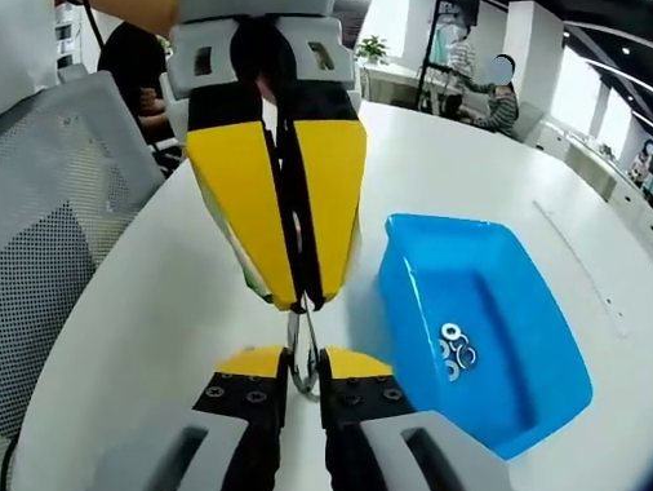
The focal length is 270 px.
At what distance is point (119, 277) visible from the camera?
168mm

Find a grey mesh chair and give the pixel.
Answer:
[7,284]

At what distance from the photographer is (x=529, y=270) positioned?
170 mm

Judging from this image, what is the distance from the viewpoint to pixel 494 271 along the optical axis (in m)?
0.21

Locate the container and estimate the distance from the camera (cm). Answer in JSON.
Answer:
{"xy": [511, 299], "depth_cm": 18.4}

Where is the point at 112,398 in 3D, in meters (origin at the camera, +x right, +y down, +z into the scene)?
(-0.122, 0.095, 0.104)

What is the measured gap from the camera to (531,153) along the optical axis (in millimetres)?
676

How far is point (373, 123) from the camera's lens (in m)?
0.53

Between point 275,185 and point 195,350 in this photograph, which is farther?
point 195,350

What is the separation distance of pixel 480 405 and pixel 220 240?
0.774 feet

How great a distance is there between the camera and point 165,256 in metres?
0.19

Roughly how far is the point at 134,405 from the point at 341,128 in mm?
173

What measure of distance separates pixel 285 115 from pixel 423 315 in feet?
0.38

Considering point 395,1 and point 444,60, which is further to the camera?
point 395,1

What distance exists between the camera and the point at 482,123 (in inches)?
66.98

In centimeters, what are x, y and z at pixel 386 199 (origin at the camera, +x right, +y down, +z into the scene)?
(6.9, -5.1, 30.2)

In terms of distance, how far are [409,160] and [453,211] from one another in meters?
0.13

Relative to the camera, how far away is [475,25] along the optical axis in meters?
1.11
